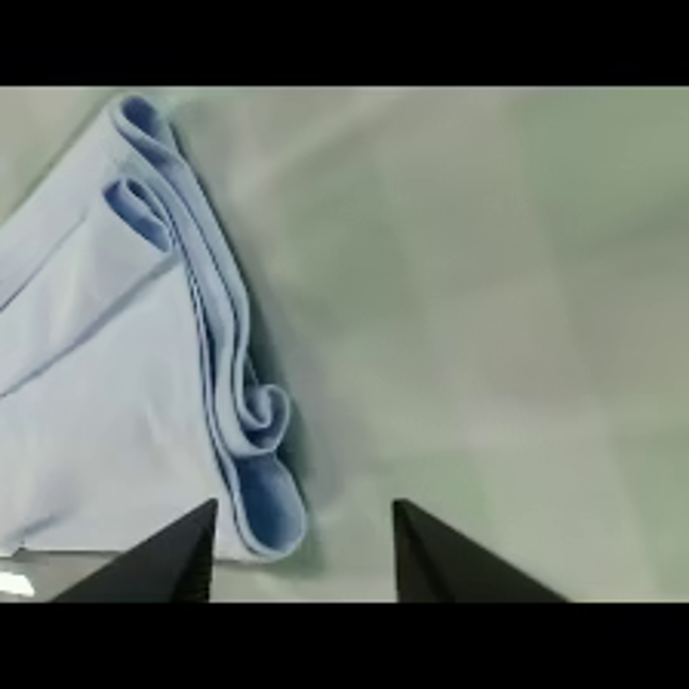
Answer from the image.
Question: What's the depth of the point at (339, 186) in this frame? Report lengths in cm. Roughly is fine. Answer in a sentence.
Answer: Looking through the camera, the point at (339, 186) is about 22 cm away.

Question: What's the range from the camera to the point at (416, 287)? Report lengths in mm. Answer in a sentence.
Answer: Seen from the camera, the point at (416, 287) lies at a depth of 212 mm.

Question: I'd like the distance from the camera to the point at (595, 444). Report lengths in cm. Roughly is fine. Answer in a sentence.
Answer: The point at (595, 444) is at a depth of 19 cm.

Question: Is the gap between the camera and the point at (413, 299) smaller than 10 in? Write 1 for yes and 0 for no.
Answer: 1

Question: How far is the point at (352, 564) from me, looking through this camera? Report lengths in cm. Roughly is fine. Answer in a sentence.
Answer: The range from the camera to the point at (352, 564) is 27 cm.

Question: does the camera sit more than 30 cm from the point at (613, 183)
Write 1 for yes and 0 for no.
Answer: 0

